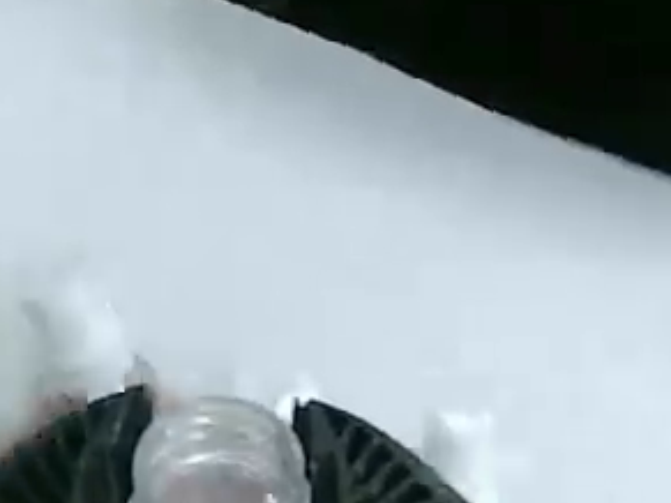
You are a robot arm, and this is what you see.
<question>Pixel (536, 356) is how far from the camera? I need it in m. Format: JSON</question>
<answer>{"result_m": 0.434}</answer>
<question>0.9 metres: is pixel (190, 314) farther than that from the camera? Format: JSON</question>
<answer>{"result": false}</answer>
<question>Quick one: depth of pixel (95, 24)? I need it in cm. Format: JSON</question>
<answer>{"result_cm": 52.0}</answer>
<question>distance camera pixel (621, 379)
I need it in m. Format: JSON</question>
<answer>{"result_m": 0.432}</answer>
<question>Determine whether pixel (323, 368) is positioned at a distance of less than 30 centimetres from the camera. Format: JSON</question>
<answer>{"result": false}</answer>
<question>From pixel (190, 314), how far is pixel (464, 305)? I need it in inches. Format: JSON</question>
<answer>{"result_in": 4.5}</answer>
